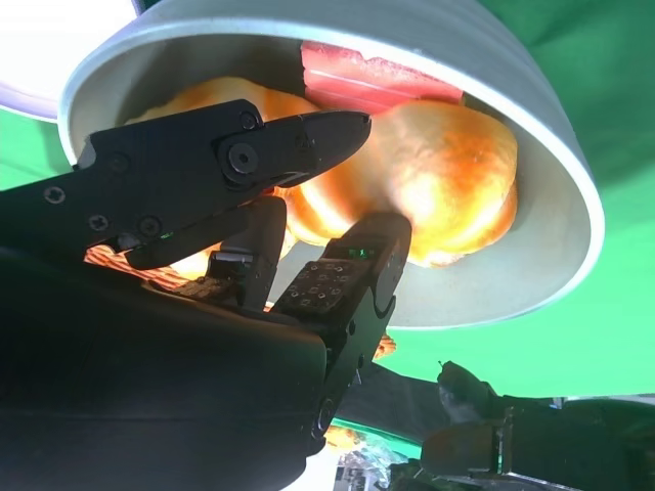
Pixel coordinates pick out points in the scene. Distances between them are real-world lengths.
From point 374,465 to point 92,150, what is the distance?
3.420 feet

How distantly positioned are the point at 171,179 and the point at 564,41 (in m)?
0.17

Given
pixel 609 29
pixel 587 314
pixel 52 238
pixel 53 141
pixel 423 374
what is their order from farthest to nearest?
pixel 423 374, pixel 587 314, pixel 53 141, pixel 609 29, pixel 52 238

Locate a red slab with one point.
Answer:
(380, 77)

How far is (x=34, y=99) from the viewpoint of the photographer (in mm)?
239

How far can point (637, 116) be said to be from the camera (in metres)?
0.19

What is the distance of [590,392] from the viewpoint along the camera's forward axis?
57.8 cm

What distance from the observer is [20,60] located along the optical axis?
8.70 inches

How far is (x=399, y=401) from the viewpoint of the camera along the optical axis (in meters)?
0.96

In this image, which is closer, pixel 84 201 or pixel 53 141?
pixel 84 201

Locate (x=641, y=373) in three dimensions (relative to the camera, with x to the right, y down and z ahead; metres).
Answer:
(0.367, 0.153, 0.466)

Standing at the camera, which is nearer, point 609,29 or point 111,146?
point 111,146

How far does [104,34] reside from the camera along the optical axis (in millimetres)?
197

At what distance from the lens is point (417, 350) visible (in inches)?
23.36

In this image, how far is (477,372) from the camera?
621 mm

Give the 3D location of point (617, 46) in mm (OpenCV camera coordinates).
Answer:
(118, -82, 163)

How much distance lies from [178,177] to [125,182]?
13 mm

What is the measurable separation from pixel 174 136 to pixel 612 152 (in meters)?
0.22
